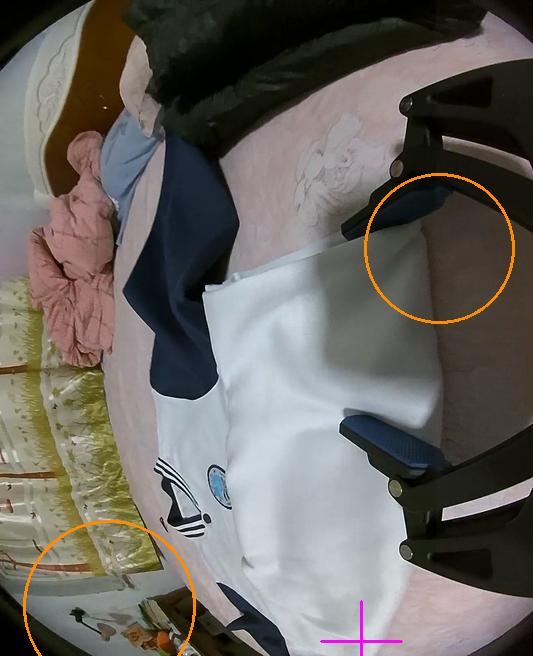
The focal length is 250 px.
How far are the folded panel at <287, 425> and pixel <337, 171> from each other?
151 mm

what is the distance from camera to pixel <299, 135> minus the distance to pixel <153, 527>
-558 mm

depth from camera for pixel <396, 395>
98 mm

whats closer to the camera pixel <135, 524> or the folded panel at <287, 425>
the folded panel at <287, 425>

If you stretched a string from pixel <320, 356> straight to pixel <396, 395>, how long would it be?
41 mm

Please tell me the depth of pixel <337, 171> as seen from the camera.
124 mm

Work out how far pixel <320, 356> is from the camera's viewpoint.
121 mm

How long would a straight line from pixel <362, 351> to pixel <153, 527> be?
1132 mm

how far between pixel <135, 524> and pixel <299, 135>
1492 mm

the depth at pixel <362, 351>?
108 mm

